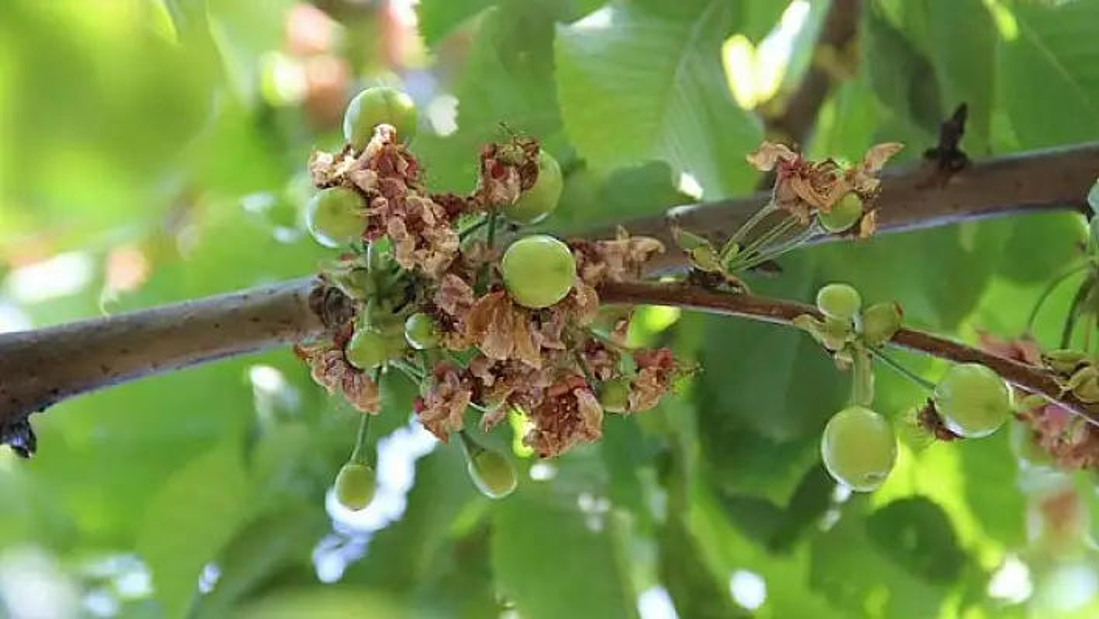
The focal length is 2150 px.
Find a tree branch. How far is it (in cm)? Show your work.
Position in the image: (795, 311)
Edge pixels: (604, 287), (1098, 408)
Span in the image = √((1098 - 604)² + (408 - 287)²) = 509 px
Physical span ≈ 7.5 cm
Depth = focal length · physical span / span in the image = 2150 · 7.5 / 509 = 31.7 cm
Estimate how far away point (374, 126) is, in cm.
32.9
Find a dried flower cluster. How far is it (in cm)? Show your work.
Position in the image: (477, 303)
Edge pixels: (309, 166), (638, 411)
Span in the image = √((638 - 309)² + (411 - 166)²) = 410 px
Physical span ≈ 6.1 cm
Depth = focal length · physical span / span in the image = 2150 · 6.1 / 410 = 32.0 cm
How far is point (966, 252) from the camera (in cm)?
46.5
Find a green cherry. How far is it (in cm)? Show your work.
Position in the image: (859, 449)
Edge pixels: (849, 407), (868, 491)
Span in the image = √((868 - 849)² + (491 - 407)²) = 86 px
Physical span ≈ 1.3 cm
Depth = focal length · physical span / span in the image = 2150 · 1.3 / 86 = 32.5 cm
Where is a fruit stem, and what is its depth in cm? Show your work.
Position in the image: (364, 430)
Edge pixels: (357, 463), (379, 366)
Span in the image = √((379 - 357)² + (463 - 366)²) = 99 px
Physical span ≈ 1.6 cm
Depth = focal length · physical span / span in the image = 2150 · 1.6 / 99 = 34.7 cm
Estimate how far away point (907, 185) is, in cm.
40.8
